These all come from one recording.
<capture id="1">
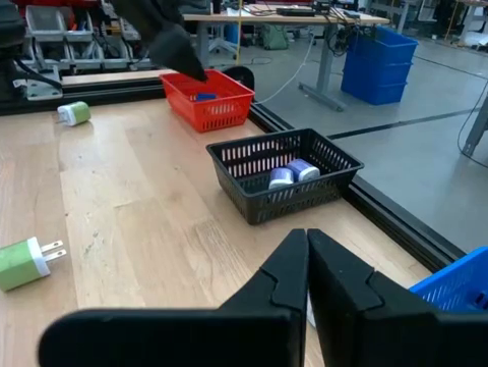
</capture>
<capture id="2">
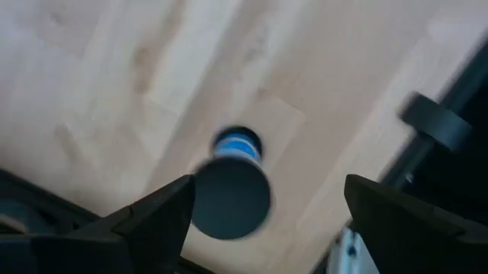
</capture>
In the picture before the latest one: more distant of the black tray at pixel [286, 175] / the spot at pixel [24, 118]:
The spot at pixel [24, 118].
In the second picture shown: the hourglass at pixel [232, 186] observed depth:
0.120 m.
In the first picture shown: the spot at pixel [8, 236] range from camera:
0.336 m.
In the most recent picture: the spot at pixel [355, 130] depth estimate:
0.204 m.
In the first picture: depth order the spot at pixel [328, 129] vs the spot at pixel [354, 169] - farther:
The spot at pixel [328, 129].
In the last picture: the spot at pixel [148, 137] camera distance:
0.212 m.
